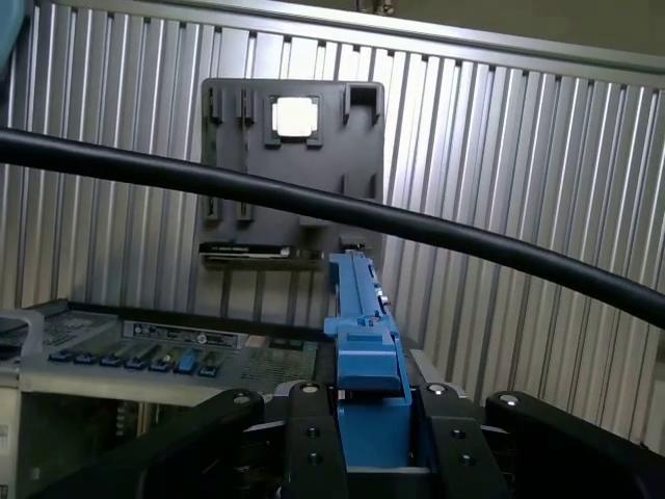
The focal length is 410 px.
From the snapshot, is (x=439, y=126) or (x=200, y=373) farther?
(x=439, y=126)

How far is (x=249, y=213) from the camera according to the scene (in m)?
0.45

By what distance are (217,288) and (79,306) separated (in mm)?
161

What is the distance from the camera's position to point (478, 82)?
476mm

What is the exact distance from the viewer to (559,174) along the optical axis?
1.602 ft

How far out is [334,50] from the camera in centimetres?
46.5

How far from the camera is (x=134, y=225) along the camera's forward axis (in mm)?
471

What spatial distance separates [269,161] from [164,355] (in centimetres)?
23.2

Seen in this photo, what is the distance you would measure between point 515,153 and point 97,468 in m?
0.51

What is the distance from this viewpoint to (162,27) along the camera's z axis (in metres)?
0.46

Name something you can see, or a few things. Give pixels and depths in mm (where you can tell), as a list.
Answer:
- black cable (416, 224)
- disk (366, 344)
- small square chip (294, 117): 449 mm

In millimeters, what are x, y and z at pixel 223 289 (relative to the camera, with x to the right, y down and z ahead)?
(-127, 42, 479)

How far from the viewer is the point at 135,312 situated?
46.6 centimetres

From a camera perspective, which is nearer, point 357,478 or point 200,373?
point 357,478

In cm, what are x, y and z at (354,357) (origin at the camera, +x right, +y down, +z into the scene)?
(0.6, 3.0, 11.7)

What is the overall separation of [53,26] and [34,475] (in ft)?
1.51

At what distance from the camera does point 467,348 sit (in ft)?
1.62
